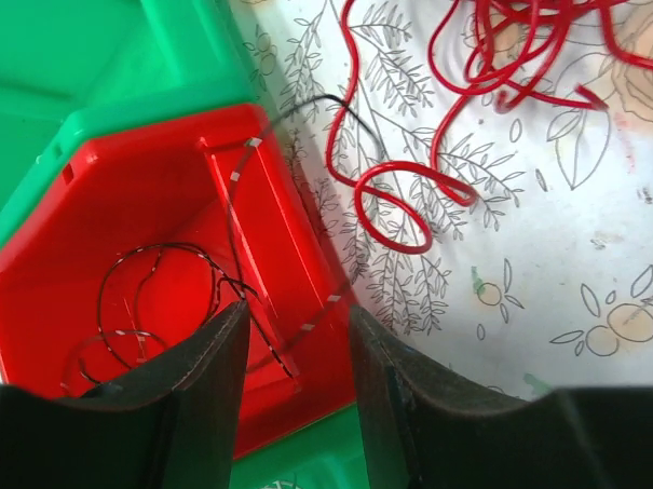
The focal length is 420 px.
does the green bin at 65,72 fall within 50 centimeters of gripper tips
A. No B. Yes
B.
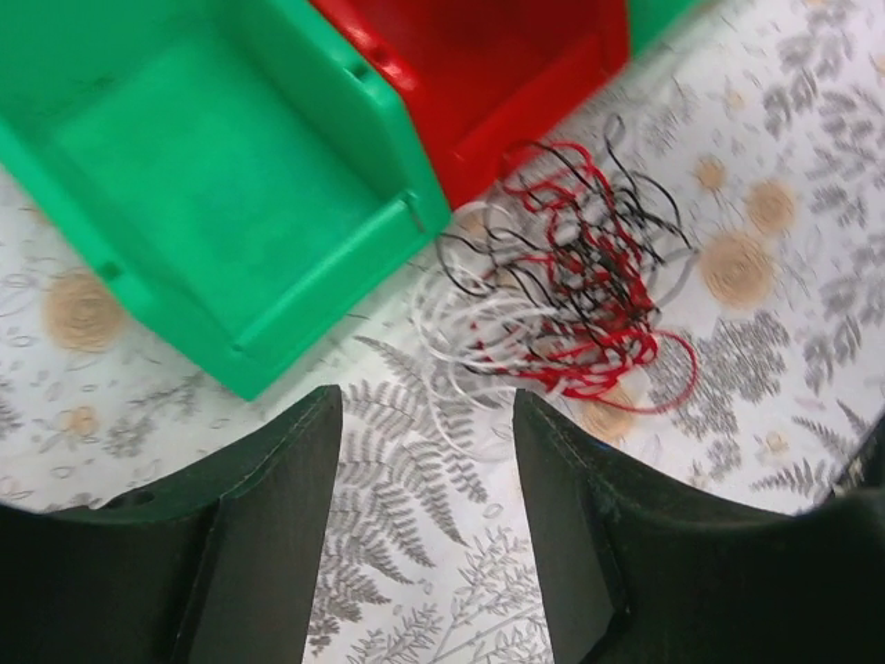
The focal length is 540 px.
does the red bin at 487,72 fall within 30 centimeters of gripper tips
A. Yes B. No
A.
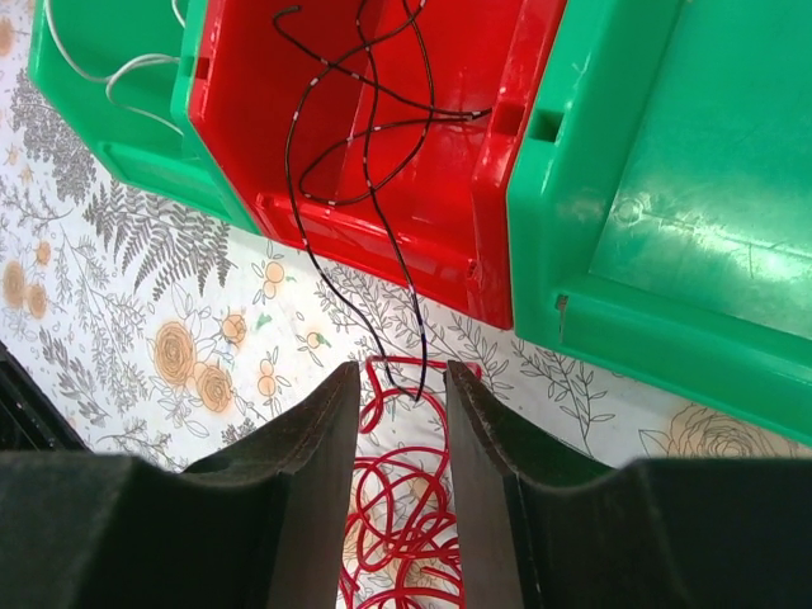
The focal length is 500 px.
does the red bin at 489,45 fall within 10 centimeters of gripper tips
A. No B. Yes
A.
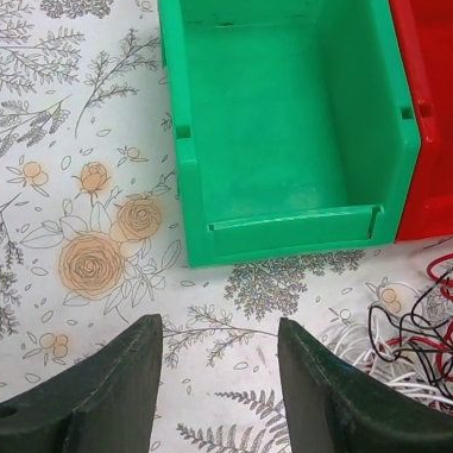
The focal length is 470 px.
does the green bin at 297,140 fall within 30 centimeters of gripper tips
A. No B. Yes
B.
